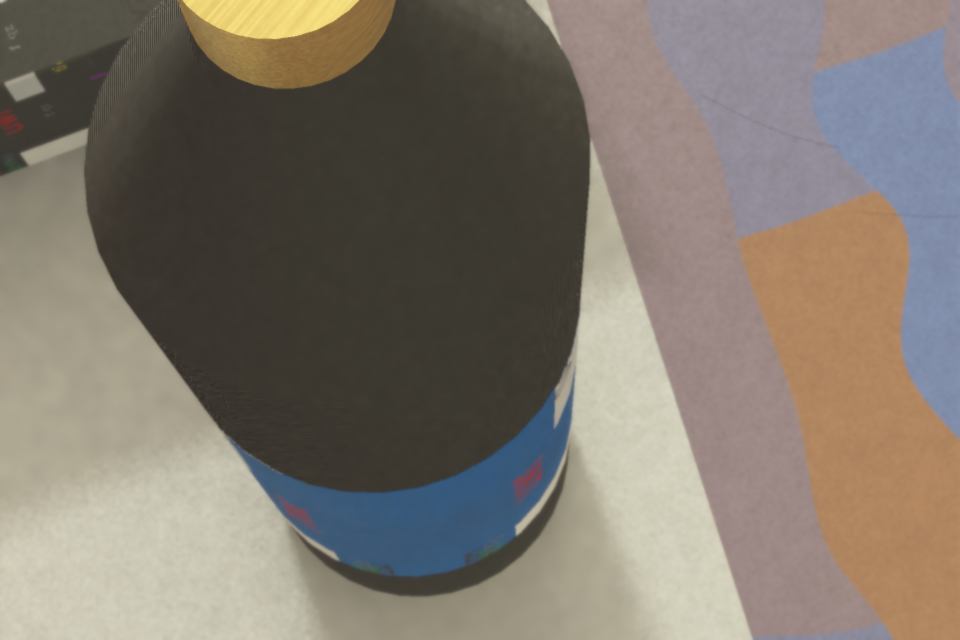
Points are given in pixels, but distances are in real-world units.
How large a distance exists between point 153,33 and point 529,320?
0.078 m

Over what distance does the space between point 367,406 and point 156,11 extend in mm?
75

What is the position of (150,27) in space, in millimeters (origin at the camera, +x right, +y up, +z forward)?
(-54, 48, 296)

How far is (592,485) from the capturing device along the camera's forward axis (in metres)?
0.533

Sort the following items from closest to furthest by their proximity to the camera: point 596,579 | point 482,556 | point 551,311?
point 551,311
point 482,556
point 596,579

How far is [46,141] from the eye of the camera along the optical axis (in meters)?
0.556

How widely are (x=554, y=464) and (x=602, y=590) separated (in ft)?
0.252

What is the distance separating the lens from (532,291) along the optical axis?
304 mm

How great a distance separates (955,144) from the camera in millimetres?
560

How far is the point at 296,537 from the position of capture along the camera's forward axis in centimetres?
53.1

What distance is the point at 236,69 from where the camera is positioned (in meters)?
0.248

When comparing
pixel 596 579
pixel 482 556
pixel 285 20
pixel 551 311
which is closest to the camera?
pixel 285 20

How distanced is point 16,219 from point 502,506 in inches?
8.21

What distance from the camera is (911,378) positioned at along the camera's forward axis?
54.0 cm

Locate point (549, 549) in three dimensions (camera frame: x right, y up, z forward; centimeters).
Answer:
(2.0, -6.7, 52.8)

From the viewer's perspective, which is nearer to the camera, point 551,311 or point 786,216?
point 551,311

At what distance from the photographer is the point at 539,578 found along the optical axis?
20.71 inches

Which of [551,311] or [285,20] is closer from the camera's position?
[285,20]

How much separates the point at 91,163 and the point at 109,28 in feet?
0.717

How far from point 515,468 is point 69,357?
19.4 centimetres

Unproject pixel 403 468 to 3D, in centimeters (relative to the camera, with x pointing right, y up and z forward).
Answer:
(-1.5, -2.9, 35.7)

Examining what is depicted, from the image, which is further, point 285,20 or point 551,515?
point 551,515

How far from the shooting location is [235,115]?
0.860 feet
